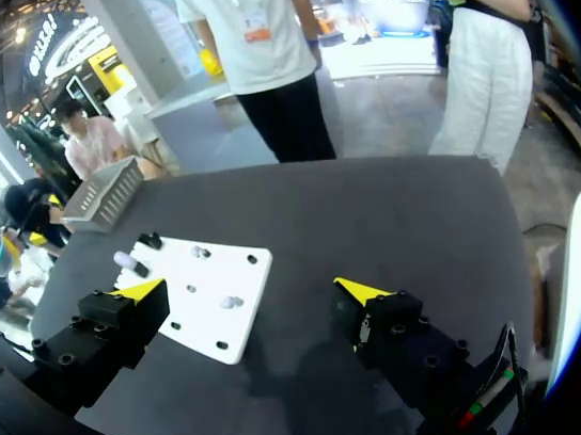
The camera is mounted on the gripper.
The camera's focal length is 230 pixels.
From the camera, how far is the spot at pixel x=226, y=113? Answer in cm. 244.1 cm
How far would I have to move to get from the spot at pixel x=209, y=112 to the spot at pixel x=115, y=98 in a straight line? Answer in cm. 197.1 cm
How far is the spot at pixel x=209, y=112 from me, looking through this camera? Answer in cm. 185.4 cm
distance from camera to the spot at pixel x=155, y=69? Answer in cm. 180.0 cm
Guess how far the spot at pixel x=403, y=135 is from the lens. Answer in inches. 55.7 in
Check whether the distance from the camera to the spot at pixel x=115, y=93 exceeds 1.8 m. yes
